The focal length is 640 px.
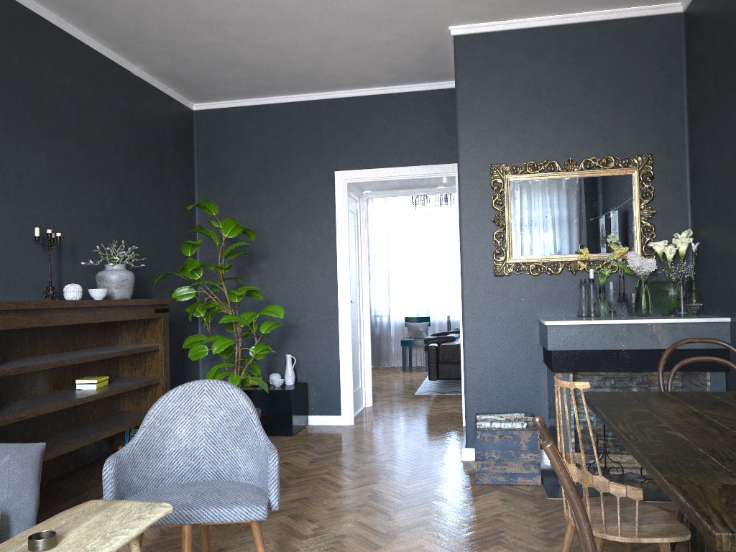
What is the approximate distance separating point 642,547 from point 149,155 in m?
4.43

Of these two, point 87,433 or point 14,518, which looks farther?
point 87,433

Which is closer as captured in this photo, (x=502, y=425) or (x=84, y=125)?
(x=502, y=425)

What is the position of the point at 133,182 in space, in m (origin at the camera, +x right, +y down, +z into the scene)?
(-1.82, -0.80, 4.95)

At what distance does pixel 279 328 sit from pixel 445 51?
9.12ft

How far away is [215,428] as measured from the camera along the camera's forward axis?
2655 mm

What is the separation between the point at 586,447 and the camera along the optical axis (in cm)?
422

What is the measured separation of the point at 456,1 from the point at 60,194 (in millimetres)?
2816

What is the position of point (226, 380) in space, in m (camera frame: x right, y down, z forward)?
(-1.32, 0.88, 5.94)

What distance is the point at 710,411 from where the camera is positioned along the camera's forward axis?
7.09 ft

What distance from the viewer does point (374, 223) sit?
34.0 feet

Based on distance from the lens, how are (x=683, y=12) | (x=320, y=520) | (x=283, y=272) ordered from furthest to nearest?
(x=283, y=272), (x=683, y=12), (x=320, y=520)

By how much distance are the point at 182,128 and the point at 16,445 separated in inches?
152

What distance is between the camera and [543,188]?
4.31 meters

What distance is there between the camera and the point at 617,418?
2.09 m

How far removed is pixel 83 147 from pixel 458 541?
347 centimetres

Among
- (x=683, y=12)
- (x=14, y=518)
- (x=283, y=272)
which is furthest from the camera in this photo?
(x=283, y=272)

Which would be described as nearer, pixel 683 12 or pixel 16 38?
pixel 16 38

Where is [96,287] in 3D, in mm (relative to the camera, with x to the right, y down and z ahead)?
(-1894, 7, 4450)

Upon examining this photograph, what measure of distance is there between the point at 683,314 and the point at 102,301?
3412mm

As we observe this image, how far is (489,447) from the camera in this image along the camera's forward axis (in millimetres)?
3798

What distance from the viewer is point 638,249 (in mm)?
4179

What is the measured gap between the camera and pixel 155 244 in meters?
5.26
